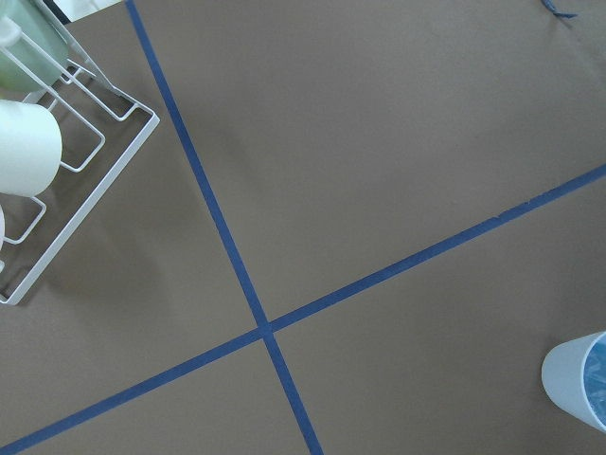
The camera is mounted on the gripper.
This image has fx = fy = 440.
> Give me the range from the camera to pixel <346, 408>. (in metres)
0.372 m
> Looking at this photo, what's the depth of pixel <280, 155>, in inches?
17.0 in
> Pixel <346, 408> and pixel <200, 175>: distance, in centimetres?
25.3 cm
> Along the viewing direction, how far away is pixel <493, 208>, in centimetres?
40.7 cm
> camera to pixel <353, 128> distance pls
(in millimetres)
436 mm
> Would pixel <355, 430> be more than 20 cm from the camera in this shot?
Yes
